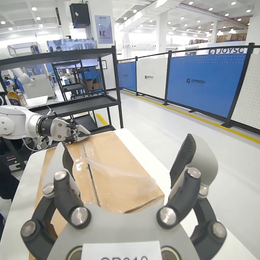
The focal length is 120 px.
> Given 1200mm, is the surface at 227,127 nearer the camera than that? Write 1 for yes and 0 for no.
0
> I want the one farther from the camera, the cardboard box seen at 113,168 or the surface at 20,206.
the surface at 20,206
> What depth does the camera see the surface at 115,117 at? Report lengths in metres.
2.370m
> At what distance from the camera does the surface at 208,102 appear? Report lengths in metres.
2.129m
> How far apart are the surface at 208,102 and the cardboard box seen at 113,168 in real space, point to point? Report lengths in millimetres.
2393mm
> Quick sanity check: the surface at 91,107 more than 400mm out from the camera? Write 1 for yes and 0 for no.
1
